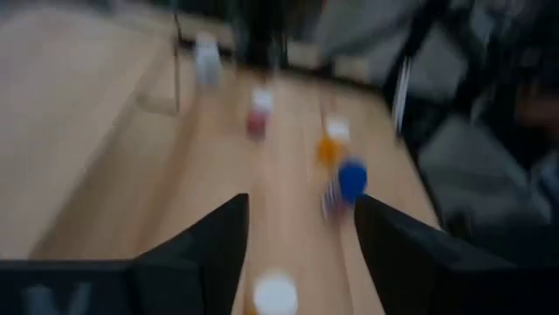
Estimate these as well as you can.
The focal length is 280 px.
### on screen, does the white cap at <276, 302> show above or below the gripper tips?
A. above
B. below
B

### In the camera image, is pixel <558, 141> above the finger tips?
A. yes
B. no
A

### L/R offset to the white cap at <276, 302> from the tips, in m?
0.015m to the left

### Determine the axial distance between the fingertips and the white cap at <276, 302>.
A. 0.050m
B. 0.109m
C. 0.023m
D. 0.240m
B

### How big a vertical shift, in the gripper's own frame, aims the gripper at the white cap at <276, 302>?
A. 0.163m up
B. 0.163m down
B

